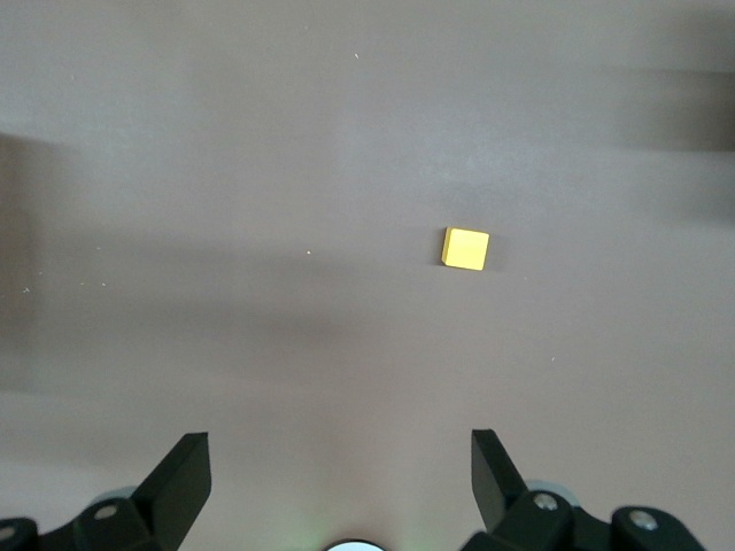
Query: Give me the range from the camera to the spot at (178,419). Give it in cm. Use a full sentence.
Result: The camera sees the spot at (178,419) at a depth of 69.8 centimetres.
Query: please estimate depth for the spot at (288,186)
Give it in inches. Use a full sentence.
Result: The spot at (288,186) sits 24.8 inches from the camera.
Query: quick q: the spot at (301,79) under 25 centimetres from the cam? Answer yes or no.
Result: no
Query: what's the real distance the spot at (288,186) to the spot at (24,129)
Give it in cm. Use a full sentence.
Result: The Euclidean distance from the spot at (288,186) to the spot at (24,129) measures 38.9 centimetres.
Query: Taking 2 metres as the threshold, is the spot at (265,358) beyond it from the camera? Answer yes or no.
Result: no
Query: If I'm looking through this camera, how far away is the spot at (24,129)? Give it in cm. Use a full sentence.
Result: The spot at (24,129) sits 63.0 centimetres from the camera.
